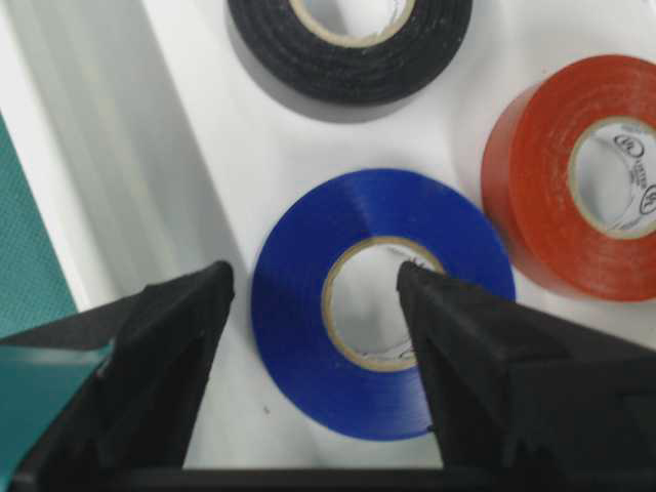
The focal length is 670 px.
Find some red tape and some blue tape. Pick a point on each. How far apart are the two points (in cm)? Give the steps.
Red tape: at (533, 185), depth ≈ 18.7 cm
Blue tape: at (298, 309), depth ≈ 18.8 cm
Difference in the image plane ≈ 7.4 cm
Depth difference = 18.8 − 18.7 = 0.1 cm
Distance = √(difference in the image plane² + depth difference²) = √(7.4² + 0.1²) = 7.4 cm
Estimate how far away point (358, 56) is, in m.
0.180
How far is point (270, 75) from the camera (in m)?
0.181
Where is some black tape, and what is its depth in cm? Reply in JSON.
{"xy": [349, 62], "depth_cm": 18.0}
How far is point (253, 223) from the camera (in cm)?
19.7
